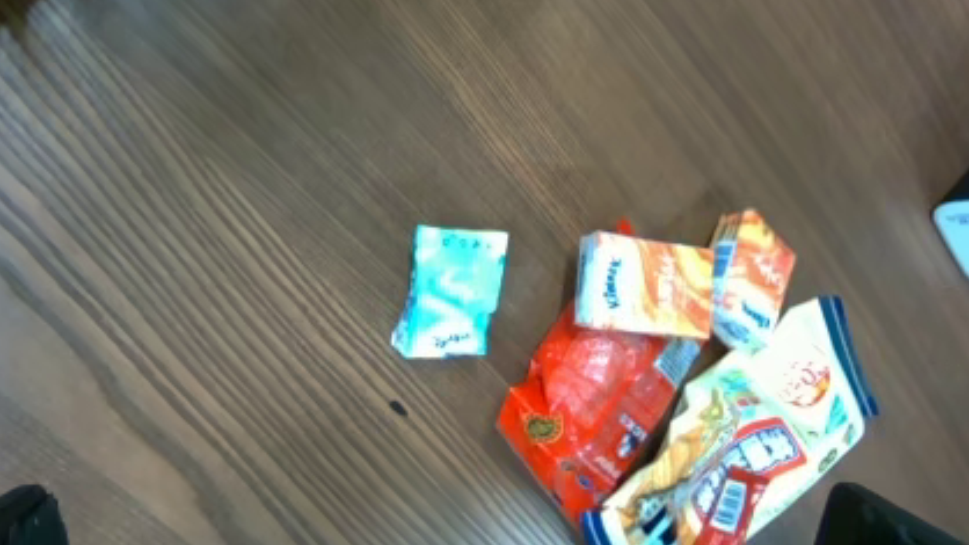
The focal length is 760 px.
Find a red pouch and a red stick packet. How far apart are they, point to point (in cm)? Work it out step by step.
Red pouch: at (587, 407), depth ≈ 43.2 cm
Red stick packet: at (722, 539), depth ≈ 48.6 cm
Difference in the image plane ≈ 13.8 cm
Depth difference = 48.6 − 43.2 = 5.4 cm
Total distance = √(difference in the image plane² + depth difference²) = √(13.8² + 5.4²) = 14.8 cm
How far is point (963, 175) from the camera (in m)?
0.556
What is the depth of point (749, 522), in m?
0.490
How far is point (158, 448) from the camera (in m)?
0.392
